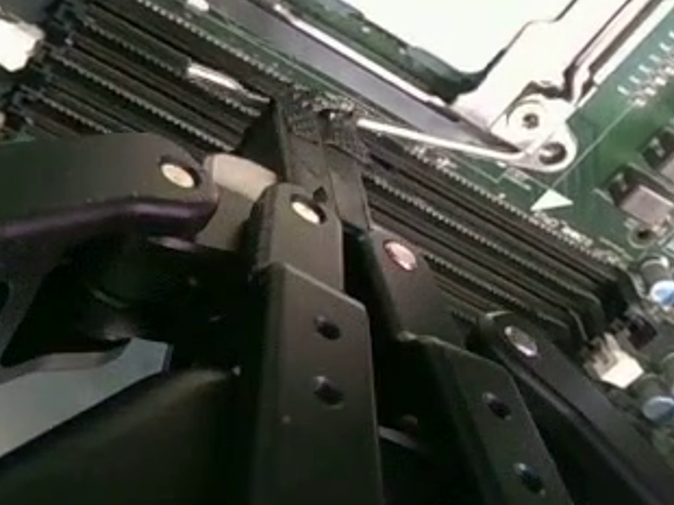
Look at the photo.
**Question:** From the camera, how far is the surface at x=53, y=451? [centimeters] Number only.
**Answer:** 6.9

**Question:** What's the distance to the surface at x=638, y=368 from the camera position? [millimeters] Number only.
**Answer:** 199

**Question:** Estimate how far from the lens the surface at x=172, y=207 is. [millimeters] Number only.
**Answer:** 103

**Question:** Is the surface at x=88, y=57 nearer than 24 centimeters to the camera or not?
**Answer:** yes

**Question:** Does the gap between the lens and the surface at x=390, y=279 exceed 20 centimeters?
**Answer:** no

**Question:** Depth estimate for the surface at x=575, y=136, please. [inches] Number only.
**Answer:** 7.2

